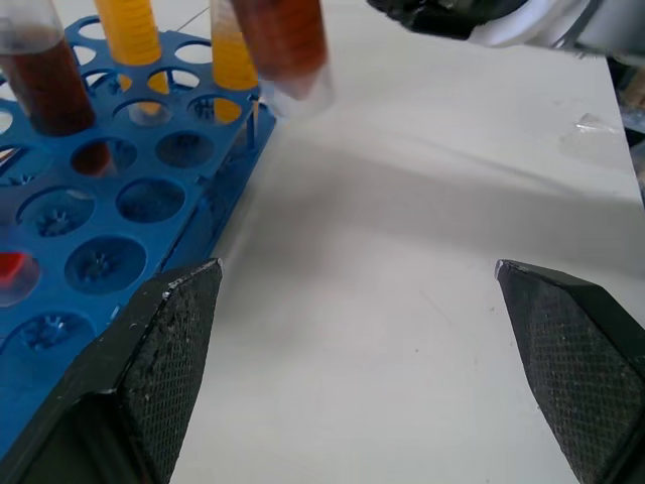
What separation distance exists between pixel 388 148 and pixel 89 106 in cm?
18.4

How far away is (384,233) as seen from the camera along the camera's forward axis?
0.766 ft

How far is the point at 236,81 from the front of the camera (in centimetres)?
22.3

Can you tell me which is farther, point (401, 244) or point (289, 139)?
point (289, 139)

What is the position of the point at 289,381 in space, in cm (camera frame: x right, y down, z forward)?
(-1.5, 6.1, 17.5)

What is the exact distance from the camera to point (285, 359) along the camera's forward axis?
7.10 inches

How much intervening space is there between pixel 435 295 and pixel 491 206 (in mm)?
86

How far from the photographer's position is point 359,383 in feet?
0.584

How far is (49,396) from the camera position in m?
0.055

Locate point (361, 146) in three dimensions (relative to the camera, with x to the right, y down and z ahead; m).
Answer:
(0.027, -0.068, 0.280)

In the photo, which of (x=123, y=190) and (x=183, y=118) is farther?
(x=183, y=118)

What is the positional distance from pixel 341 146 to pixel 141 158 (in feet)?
0.449

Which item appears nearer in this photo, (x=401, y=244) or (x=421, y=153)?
(x=401, y=244)

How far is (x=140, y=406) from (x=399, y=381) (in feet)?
0.465

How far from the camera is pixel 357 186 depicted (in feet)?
0.838

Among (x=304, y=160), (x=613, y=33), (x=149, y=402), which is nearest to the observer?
(x=149, y=402)

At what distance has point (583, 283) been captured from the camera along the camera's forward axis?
0.076 m

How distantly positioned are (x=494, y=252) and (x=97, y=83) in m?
0.249

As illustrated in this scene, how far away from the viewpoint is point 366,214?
241mm

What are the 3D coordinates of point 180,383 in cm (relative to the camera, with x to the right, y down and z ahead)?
(-2.6, 2.6, 7.3)

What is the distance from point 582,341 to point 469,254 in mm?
167

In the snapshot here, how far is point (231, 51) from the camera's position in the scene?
212mm

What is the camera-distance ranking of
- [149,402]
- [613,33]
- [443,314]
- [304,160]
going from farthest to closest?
[304,160]
[443,314]
[613,33]
[149,402]
